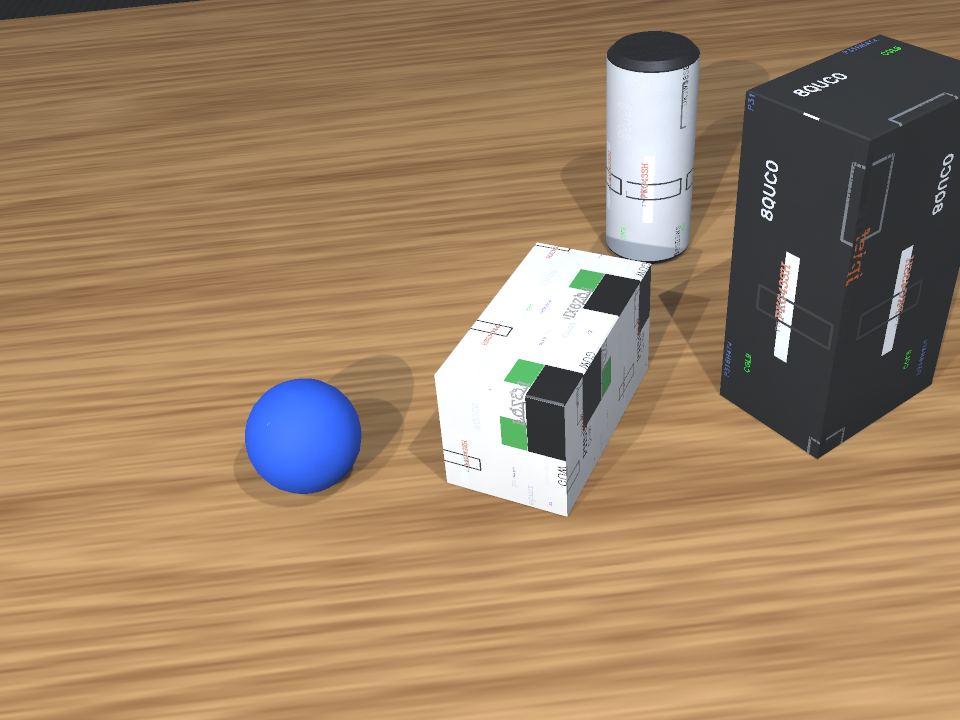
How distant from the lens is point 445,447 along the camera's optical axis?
530mm

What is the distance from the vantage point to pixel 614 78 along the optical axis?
0.624m

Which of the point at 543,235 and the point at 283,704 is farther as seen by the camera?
the point at 543,235

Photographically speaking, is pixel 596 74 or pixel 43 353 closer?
pixel 43 353

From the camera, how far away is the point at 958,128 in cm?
47.1

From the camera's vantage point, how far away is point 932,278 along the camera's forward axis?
1.713ft

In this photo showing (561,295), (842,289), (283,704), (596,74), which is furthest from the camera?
(596,74)

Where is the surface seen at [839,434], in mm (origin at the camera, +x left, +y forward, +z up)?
(-178, 542, -37)

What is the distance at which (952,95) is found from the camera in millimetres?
460

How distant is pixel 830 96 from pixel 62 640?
1.347ft

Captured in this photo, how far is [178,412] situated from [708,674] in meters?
0.320

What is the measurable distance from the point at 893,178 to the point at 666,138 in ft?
0.635

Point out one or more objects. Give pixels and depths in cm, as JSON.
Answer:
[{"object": "can", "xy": [650, 144], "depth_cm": 63.5}]

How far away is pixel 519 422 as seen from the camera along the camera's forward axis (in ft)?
1.630

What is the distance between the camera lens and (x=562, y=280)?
21.87 inches

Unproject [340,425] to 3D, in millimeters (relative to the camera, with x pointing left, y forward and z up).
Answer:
(66, 519, -31)

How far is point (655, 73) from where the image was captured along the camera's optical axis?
60.8 cm

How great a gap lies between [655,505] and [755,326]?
10.1 cm
